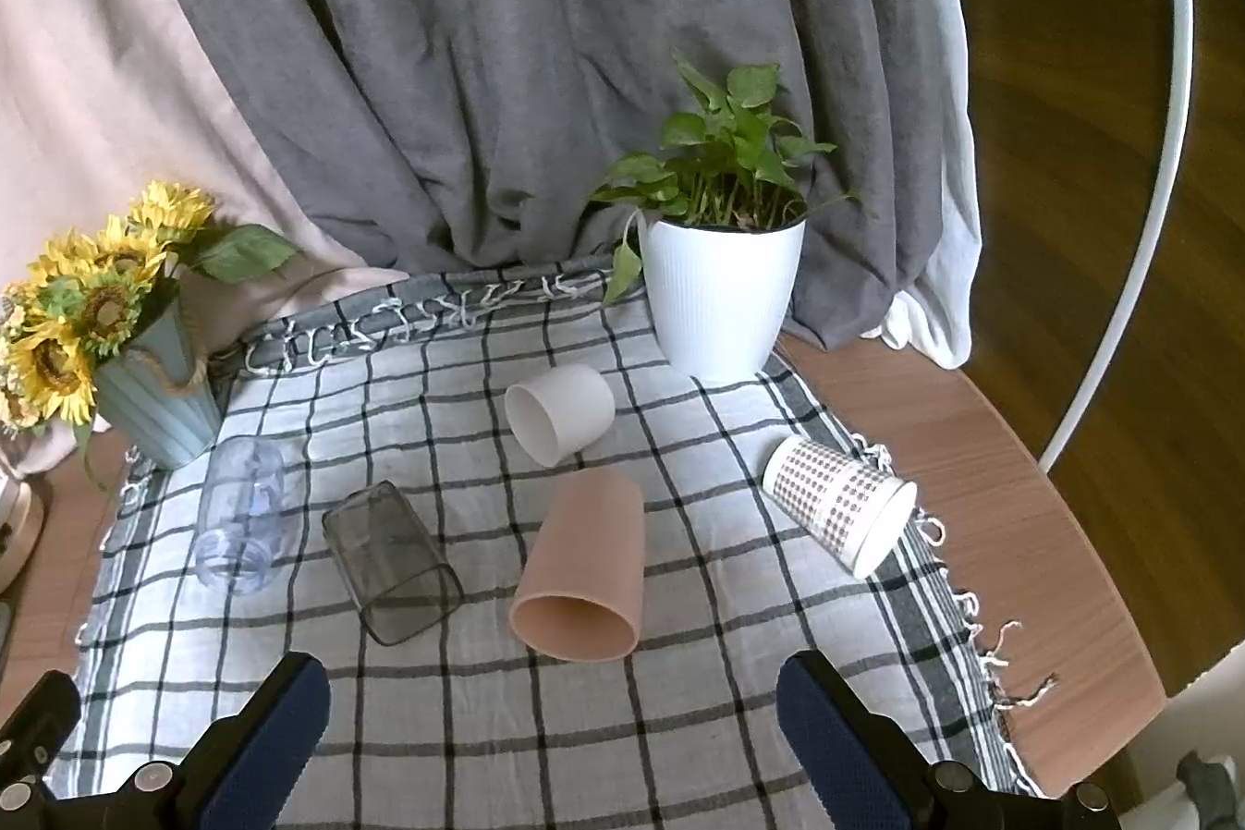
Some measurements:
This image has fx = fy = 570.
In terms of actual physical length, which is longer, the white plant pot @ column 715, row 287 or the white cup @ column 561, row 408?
the white plant pot
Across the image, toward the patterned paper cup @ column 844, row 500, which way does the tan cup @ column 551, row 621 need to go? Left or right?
right
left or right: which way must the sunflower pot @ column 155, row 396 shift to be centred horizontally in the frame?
right
